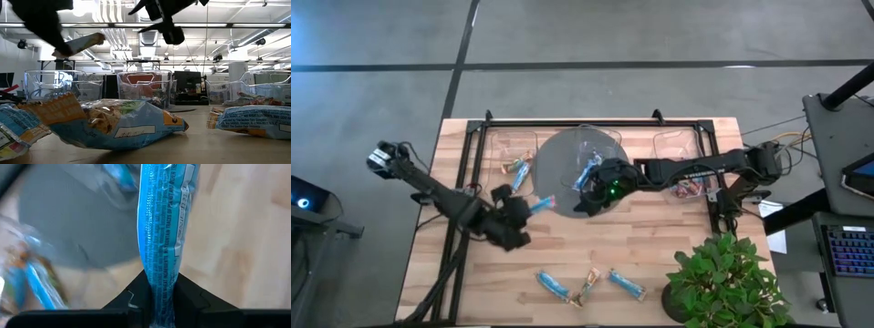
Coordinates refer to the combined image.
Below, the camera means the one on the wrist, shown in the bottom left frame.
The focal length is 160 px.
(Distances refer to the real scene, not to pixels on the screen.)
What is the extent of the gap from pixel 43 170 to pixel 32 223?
134 mm

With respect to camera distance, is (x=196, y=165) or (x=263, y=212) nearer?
(x=196, y=165)

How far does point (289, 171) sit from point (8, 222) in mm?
518

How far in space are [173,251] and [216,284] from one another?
0.565 ft

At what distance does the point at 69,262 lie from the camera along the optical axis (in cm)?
26.8

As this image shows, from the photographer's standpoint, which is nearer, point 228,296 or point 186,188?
point 186,188

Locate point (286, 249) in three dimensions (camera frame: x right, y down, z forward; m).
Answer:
(0.196, 0.005, 0.222)

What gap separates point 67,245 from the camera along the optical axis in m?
0.279

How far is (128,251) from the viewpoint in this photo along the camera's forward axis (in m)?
0.258

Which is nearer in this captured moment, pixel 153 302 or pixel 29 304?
pixel 153 302

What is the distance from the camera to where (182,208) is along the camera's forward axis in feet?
0.254

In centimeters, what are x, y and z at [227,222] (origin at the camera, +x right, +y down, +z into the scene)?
(12.7, -3.5, 24.9)

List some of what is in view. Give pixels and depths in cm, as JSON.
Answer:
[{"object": "blue bar", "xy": [164, 220], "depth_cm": 7.7}]

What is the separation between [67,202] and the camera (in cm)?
31.3

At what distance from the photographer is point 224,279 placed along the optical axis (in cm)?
22.2

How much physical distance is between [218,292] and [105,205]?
0.775 ft

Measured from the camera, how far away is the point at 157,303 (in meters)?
0.085

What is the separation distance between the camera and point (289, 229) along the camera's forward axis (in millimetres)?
231
